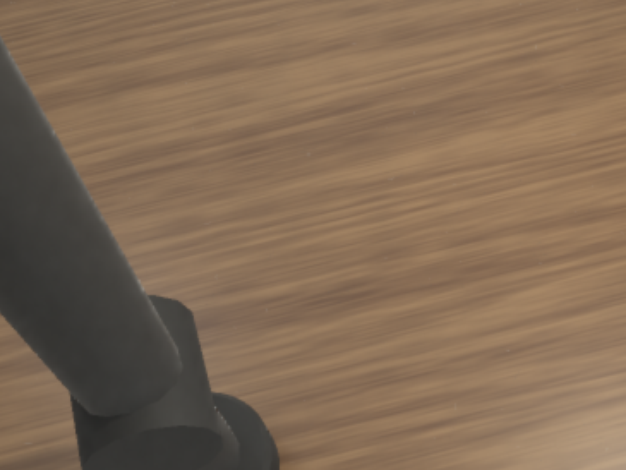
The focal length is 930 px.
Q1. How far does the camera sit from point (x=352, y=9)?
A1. approx. 86.8 cm

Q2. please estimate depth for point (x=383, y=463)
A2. approx. 63.2 cm

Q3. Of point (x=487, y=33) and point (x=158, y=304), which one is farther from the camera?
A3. point (x=487, y=33)

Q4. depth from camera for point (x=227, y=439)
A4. approx. 58.9 cm

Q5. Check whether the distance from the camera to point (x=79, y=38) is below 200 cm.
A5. yes

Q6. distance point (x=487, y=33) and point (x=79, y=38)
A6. approx. 37.7 cm

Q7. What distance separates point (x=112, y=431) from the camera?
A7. approx. 47.6 cm

